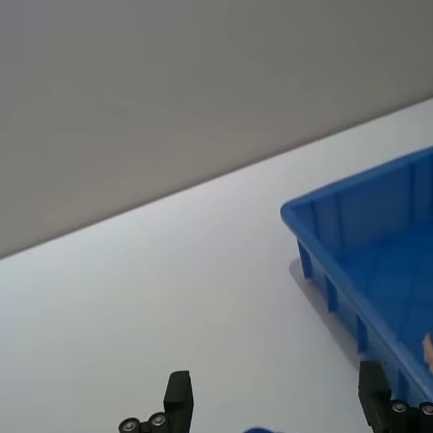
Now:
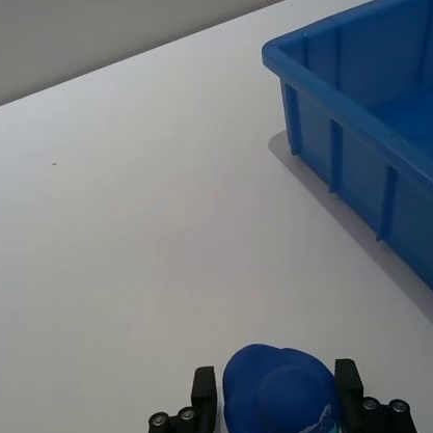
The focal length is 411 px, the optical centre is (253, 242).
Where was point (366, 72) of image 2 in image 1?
[363, 218]
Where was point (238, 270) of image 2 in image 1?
[255, 369]
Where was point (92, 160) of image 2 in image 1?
[160, 273]
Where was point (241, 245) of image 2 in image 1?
[260, 350]
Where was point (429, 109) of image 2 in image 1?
[415, 246]
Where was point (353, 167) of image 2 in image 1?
[340, 299]
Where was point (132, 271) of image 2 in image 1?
[180, 364]
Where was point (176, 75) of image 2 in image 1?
[227, 204]
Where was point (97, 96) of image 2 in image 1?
[167, 219]
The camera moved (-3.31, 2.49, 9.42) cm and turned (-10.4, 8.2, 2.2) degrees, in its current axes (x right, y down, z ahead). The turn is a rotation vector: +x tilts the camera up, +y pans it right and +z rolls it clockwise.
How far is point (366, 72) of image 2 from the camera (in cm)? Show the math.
Match in image 1: (363, 218)
Lens distortion: small
Without the rotation = (363, 218) rotated by (10.4, -8.2, -2.2) degrees = (301, 140)
Parallax in y = 140 − 72 = 68 px
Pixels from centre = 140 − 242 = -102 px
Depth = (focal length × move down − pixels from centre × move ahead) / parallax = (411 × 2.49 − (-102) × 9.42) / 68 = (1023.39 − (-960.84)) / 68 = 1984.23 / 68 = 29.2 cm
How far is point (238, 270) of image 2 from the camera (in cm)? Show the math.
Match in image 1: (255, 369)
Lens distortion: small
Without the rotation = (255, 369) rotated by (10.4, -8.2, -2.2) degrees = (200, 292)
Parallax in x = 200 − 238 = -38 px
Pixels from centre = 200 − 253 = -53 px
Depth = (focal length × move right − pixels from centre × move ahead) / parallax = (411 × (-3.31) − (-53) × 9.42) / (-38) = (-1360.41 − (-499.26)) / (-38) = -861.15 / (-38) = 22.7 cm
